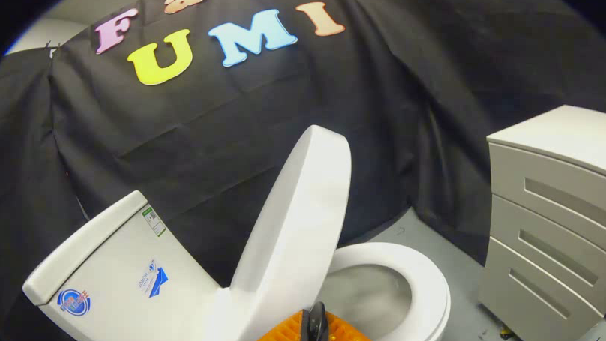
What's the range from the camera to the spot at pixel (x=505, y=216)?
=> ~36.9 centimetres
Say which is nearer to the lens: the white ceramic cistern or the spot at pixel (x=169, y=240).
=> the white ceramic cistern
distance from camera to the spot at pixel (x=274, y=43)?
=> ~107.4 centimetres
